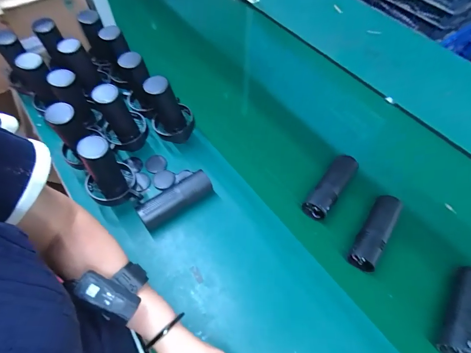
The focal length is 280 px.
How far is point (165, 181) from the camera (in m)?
0.646
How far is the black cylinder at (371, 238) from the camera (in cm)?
58.1
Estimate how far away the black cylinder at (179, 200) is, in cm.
60.0
